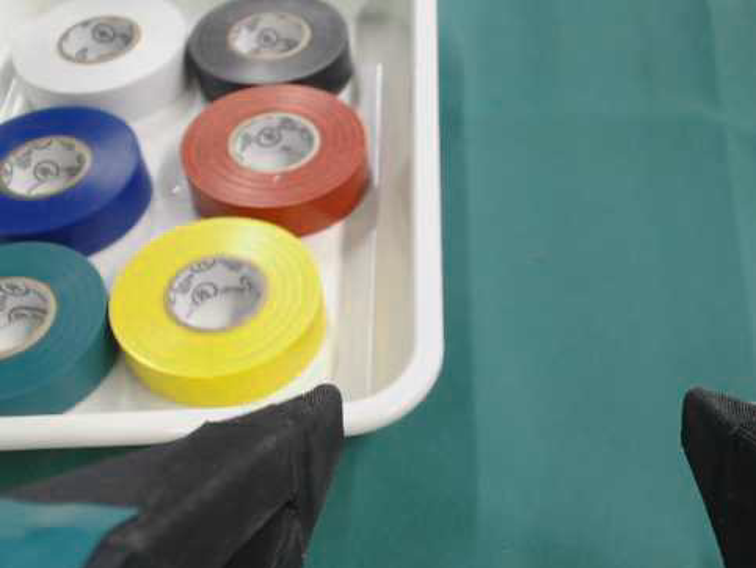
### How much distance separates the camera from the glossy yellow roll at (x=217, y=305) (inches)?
Approx. 14.9 inches.

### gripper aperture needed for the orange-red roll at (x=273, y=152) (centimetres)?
Approx. 7.6 centimetres.

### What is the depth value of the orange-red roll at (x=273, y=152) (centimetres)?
Approx. 42.9 centimetres.

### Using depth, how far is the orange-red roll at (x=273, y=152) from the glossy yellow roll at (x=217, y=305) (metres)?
Approx. 0.085 metres.

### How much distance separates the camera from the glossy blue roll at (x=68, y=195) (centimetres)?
Approx. 38.8 centimetres.

